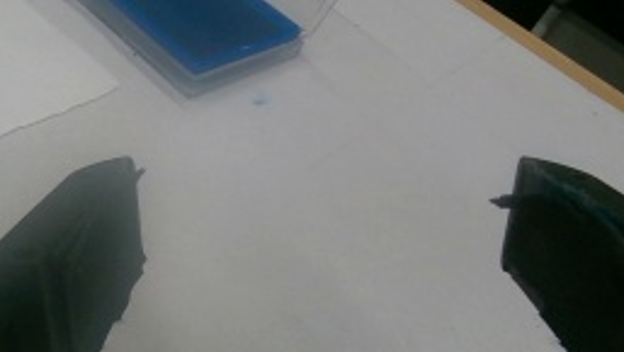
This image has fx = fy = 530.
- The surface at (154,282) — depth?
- 17.9 centimetres
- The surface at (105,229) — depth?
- 7.6 centimetres
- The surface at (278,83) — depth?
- 28.4 centimetres
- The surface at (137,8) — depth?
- 25.9 centimetres
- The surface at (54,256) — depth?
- 6.2 centimetres
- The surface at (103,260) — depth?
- 7.5 centimetres
